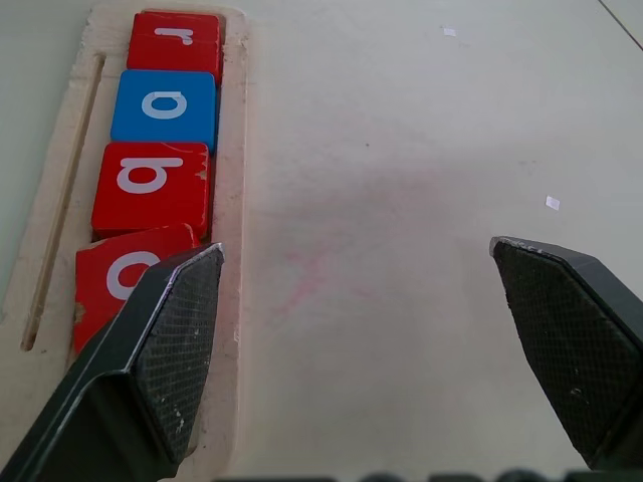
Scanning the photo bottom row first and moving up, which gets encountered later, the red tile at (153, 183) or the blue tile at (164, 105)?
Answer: the blue tile
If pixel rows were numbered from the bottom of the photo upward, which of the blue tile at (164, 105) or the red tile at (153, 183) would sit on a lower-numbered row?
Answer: the red tile
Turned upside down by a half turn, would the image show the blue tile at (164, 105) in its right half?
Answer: yes
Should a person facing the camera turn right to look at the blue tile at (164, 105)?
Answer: yes
